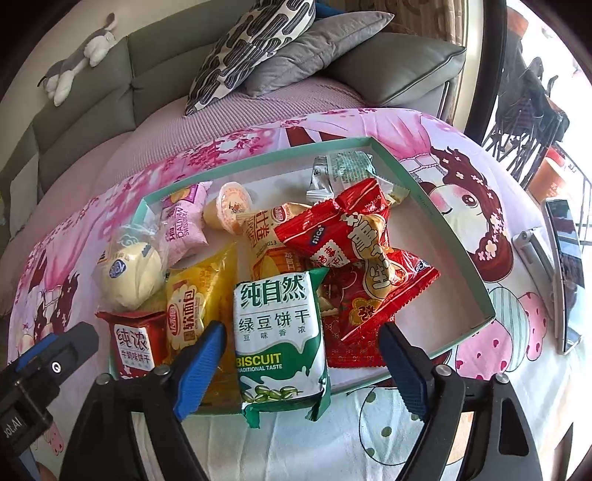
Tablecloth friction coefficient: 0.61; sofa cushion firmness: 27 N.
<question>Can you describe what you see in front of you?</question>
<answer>A shallow box of wrapped snacks sits on a table with a colourful cartoon-print cloth, with a cushioned sofa behind it and black gripper fingers in the foreground.</answer>
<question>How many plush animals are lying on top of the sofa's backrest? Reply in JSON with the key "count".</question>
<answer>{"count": 1}</answer>
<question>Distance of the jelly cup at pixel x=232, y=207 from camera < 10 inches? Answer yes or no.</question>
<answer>Yes</answer>
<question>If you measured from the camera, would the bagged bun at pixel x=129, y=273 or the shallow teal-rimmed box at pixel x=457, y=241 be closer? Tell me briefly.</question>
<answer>The bagged bun is closer.</answer>
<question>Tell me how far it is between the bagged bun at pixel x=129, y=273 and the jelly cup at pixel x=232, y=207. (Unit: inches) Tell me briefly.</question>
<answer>My estimate is 4.1 inches.</answer>
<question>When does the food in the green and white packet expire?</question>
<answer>I can't tell the expiry date of the green and white packet from this picture.</answer>
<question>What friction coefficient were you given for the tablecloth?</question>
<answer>The tablecloth's friction coefficient is given as 0.61.</answer>
